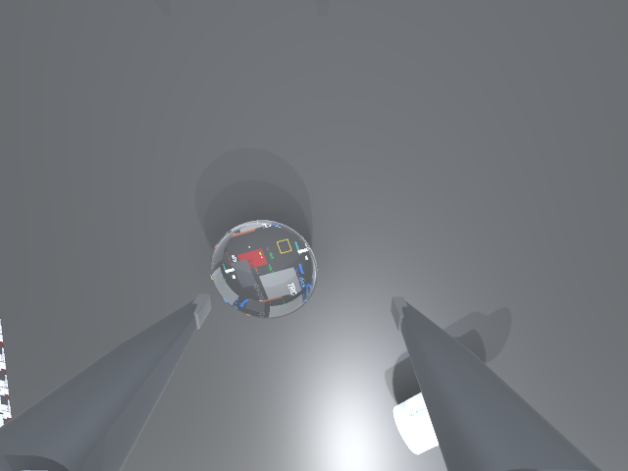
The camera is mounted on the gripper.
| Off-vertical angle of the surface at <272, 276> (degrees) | 90 |
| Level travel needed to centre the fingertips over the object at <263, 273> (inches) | 1.9 |
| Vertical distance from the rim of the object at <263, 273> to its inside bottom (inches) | 0.6 |
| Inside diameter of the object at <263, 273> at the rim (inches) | 3.3 |
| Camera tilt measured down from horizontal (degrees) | 69 |
